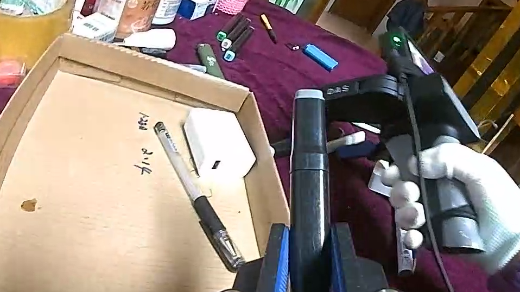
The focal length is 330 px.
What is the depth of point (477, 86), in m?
2.204
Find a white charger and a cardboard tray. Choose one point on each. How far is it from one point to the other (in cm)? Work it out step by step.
White charger: at (219, 146), depth ≈ 26.0 cm
Cardboard tray: at (65, 236), depth ≈ 15.5 cm
Difference across the image ≈ 9.2 cm
Depth difference = 26.0 − 15.5 = 10.5 cm
Distance = √(difference across the image² + depth difference²) = √(9.2² + 10.5²) = 14.0 cm
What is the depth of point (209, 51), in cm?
40.4
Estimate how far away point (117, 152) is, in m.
0.223
